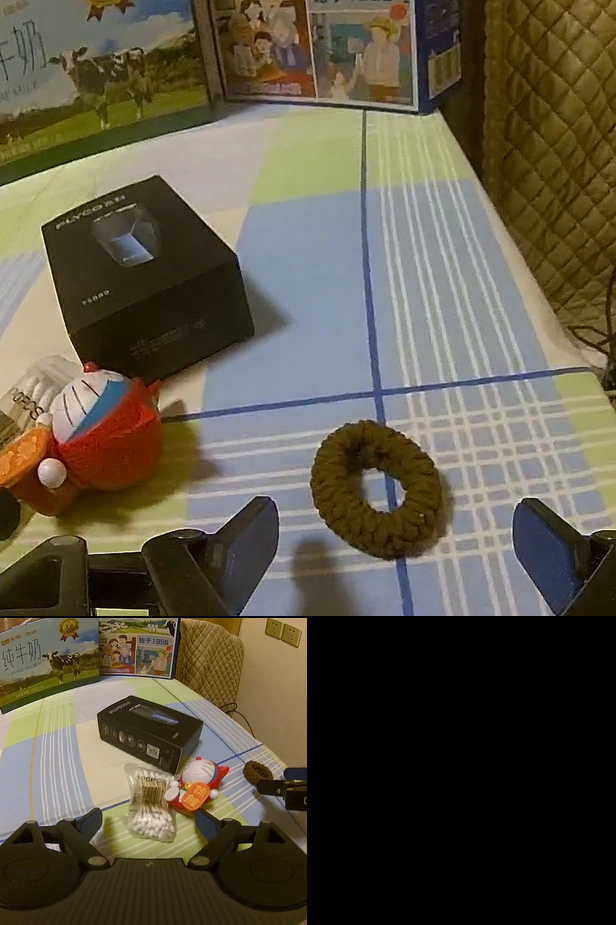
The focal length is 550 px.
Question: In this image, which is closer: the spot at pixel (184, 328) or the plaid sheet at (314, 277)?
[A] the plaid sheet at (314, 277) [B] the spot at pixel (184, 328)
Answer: B

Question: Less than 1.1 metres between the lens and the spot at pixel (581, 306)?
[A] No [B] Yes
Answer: B

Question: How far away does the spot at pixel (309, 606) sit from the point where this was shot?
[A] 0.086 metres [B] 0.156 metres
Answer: B

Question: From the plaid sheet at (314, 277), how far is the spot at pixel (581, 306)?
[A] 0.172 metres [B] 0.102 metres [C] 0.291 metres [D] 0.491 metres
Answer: D

